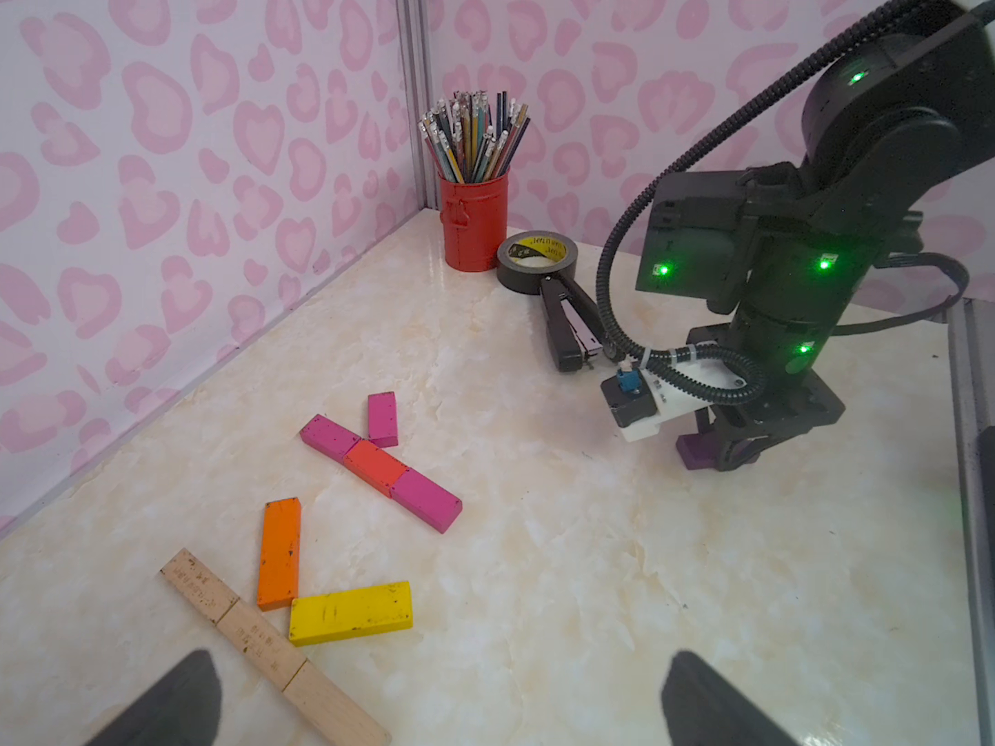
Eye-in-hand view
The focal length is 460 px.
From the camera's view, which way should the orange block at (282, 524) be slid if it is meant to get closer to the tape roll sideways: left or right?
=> right
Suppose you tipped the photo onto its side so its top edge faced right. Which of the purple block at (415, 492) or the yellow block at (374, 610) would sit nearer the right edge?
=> the purple block
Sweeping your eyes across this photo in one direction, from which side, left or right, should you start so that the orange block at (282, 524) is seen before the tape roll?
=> left
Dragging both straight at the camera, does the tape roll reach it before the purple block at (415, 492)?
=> no
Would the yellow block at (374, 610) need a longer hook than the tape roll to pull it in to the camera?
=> no
